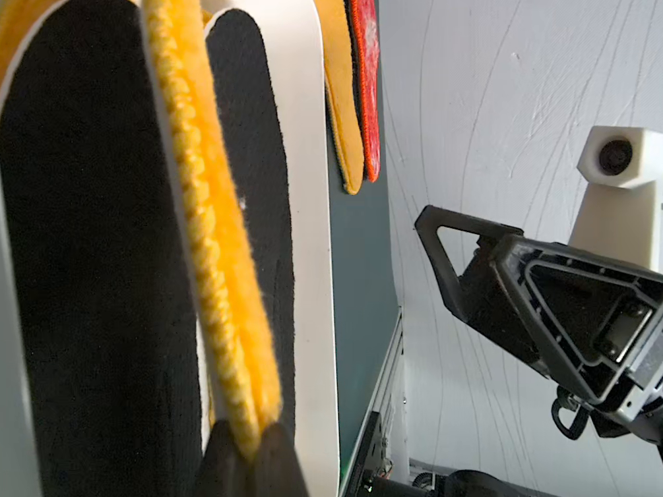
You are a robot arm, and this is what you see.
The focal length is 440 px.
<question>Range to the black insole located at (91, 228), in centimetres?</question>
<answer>Roughly 10.5 cm.</answer>
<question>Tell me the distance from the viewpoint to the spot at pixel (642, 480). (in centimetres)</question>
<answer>It's roughly 73.6 cm from the lens.</answer>
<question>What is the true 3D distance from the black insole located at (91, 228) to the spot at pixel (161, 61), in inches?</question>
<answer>approx 1.8 in</answer>
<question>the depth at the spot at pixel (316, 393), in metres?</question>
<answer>Looks like 0.265 m.</answer>
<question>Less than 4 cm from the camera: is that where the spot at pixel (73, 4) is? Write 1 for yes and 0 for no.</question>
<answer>0</answer>
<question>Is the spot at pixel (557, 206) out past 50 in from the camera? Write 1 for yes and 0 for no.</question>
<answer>0</answer>
